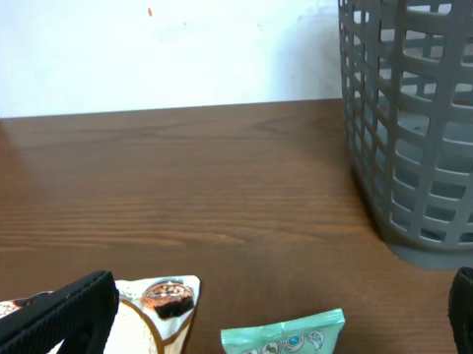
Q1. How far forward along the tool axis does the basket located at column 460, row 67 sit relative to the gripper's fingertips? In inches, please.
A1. Approximately 3.8 inches

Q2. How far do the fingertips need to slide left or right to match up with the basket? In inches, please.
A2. Right: 3.9 inches

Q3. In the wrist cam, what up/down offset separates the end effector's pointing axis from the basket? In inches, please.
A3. Up: 2.0 inches

